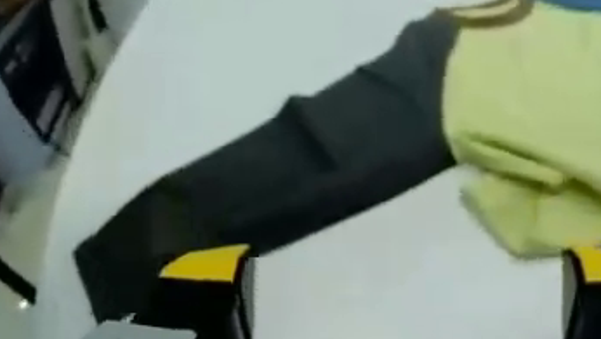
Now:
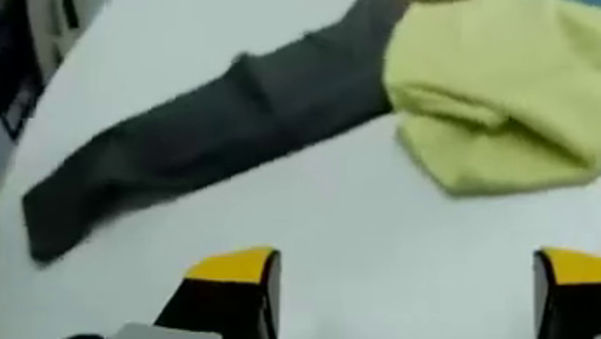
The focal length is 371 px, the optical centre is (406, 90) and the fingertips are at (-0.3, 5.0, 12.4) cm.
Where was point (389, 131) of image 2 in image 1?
[454, 187]
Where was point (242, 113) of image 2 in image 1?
[300, 164]
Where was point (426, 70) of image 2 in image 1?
[484, 112]
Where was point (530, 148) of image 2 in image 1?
[588, 201]
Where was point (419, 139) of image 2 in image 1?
[483, 196]
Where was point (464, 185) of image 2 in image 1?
[530, 246]
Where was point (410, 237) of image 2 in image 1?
[477, 297]
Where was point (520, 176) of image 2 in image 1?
[580, 234]
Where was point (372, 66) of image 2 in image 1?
[430, 107]
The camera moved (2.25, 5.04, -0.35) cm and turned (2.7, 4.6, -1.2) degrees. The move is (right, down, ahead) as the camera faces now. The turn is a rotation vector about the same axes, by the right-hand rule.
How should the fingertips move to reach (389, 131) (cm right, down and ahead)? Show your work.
In image 1: (454, 187)
Lens distortion: small
Without the rotation = (454, 187) rotated by (-2.7, -4.6, 1.2) degrees = (422, 206)
Shift in y = 206 - 131 = 75 px
Pixels from centre = 206 - 90 = 116 px
Depth = (focal length * move down - pixels from centre * move ahead) / shift = (371 * 5.04 - 116 * (-0.35)) / 75 = (1869.84 - (-40.6)) / 75 = 1910.44 / 75 = 25.5 cm
Right of the camera = (x - centre x) * depth / focal length = (389 - 406) * 25.5 / 371 = -1.2 cm
Down from the camera = (y - centre y) * depth / focal length = (131 - 90) * 25.5 / 371 = 2.8 cm
From the fingertips = (right, down, depth) - fingertips = (-1.2, 2.8, 25.5) - (-0.3, 5.0, 12.4) = (-0.9, -2.2, 13.1) cm
Would closing now pinch that exact spot? no
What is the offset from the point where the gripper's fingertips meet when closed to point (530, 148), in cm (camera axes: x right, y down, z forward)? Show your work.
In image 1: (588, 201)
Lens distortion: too large to triangulate
Depth by eye ≈ 22.6 cm
Right of the camera ≈ 8.0 cm
Down from the camera ≈ 3.7 cm
From the fingertips = (right, down, depth) - fingertips = (8.0, 3.7, 22.6) - (-0.3, 5.0, 12.4) = (8.3, -1.3, 10.2) cm
Would closing now pinch that exact spot? no
